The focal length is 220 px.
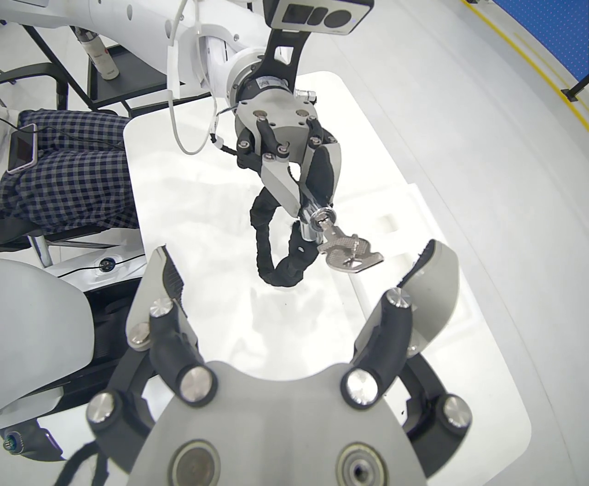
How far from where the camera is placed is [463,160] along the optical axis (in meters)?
1.298

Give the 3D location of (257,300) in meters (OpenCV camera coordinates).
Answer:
(-0.056, 0.127, 0.420)

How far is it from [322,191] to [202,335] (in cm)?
36.4

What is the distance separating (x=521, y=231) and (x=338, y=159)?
1640 millimetres

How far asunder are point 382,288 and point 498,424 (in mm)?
349

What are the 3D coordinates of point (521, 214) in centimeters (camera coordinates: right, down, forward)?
(140.0, -11.7, 119.5)

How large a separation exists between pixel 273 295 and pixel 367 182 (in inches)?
12.97

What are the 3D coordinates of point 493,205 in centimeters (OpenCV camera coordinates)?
(121.2, -16.4, 120.5)

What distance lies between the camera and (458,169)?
1279mm

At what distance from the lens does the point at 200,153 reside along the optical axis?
0.519m

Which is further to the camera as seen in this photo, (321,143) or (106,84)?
(106,84)

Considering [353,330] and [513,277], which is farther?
[513,277]

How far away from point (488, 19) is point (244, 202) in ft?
10.342

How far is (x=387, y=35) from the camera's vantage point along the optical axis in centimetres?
166.3

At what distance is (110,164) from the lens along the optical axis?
531mm

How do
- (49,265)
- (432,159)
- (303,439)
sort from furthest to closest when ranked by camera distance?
1. (432,159)
2. (49,265)
3. (303,439)

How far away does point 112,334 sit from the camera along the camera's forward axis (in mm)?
656

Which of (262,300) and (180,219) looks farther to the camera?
(180,219)

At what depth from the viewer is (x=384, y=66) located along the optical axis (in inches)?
60.39

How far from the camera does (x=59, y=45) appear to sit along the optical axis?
142.0 cm

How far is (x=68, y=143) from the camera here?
1.784 ft

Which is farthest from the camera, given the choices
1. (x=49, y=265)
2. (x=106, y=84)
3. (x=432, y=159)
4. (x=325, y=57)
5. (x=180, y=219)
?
(x=325, y=57)

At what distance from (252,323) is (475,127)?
74.18 inches
